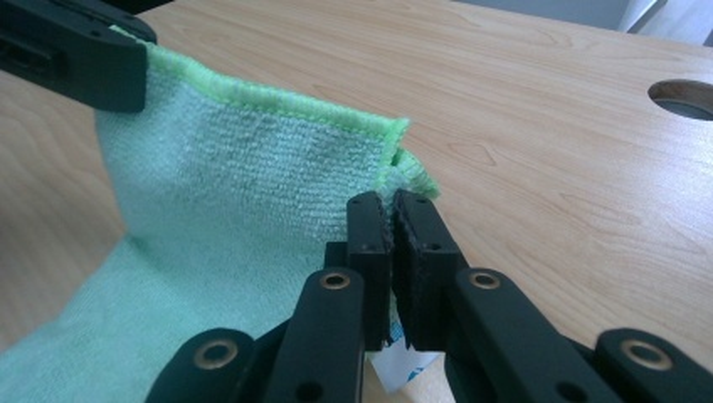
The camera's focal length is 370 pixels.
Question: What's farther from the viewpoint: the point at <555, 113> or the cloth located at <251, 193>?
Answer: The point at <555, 113>.

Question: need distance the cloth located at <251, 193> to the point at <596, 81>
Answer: Around 268 mm.

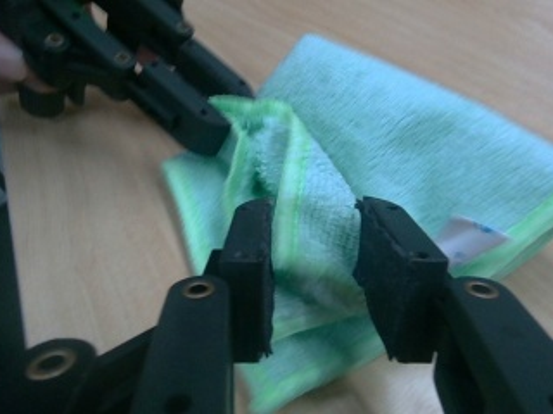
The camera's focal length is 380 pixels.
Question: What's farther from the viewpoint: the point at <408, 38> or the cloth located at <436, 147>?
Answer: The point at <408, 38>.

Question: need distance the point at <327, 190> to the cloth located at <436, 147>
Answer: Around 51 mm.

